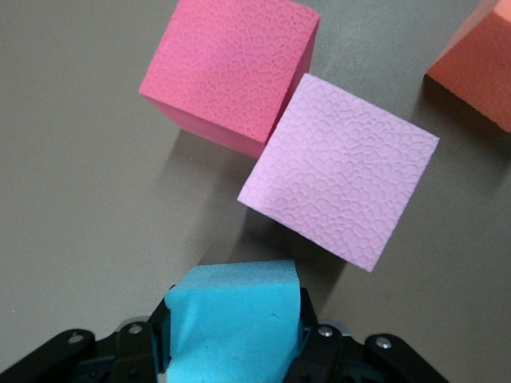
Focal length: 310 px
In the comparison between the light blue block at (235, 317) and the orange block at (473, 67), the closer to the camera is the light blue block.
The depth at the pink block at (336, 175) is 123 millimetres.
The estimated distance from the pink block at (336, 175) to the light blue block at (235, 317) is 70 millimetres.
The estimated width of the pink block at (336, 175) is 59 millimetres.
